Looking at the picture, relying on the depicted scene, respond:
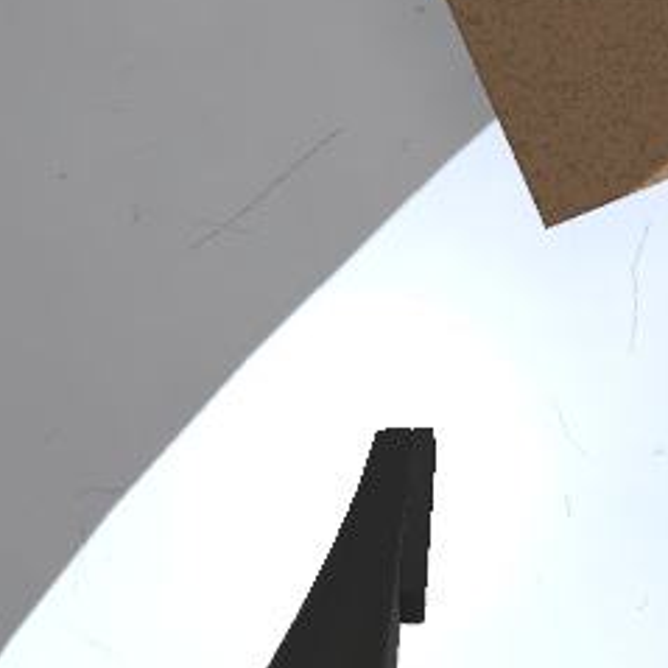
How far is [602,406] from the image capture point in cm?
26.8

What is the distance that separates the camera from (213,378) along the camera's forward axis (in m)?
0.293

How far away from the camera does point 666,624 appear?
0.923ft

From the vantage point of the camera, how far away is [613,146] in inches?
6.44

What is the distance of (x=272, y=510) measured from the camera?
301 mm

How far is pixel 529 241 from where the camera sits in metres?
0.260

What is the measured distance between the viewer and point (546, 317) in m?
0.265

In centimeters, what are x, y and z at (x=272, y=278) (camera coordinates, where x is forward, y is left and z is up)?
(28.1, 1.5, 1.5)

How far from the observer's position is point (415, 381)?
279 millimetres

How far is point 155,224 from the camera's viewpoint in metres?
0.284
